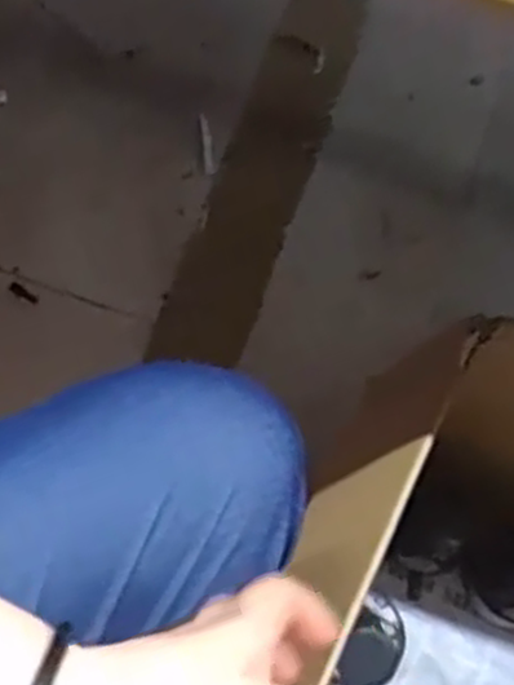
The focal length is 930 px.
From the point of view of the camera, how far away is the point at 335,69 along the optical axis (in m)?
1.271

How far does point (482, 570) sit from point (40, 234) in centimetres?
65.4

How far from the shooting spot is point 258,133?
122.1cm

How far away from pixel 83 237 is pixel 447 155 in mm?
514

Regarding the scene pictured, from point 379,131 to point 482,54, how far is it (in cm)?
15.7

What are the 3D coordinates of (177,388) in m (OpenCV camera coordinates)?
(-0.041, 0.023, 0.467)

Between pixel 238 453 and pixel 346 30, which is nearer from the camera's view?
pixel 238 453

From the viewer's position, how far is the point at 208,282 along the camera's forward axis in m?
1.148

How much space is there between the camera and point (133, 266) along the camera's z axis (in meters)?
1.171

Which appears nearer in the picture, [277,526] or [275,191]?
[277,526]

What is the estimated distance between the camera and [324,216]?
1356 mm

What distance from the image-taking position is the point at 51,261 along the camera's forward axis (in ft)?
3.827

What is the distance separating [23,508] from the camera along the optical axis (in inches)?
16.06

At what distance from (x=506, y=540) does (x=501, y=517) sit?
0.119 feet

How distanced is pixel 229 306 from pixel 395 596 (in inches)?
14.84

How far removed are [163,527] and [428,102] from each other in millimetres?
992

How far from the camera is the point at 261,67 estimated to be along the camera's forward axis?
4.172 ft

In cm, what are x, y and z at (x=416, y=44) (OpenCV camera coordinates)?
(20.1, -38.4, 125.7)

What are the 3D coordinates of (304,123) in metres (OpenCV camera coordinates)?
(0.056, -0.279, 1.220)

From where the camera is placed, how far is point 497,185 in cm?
132.1
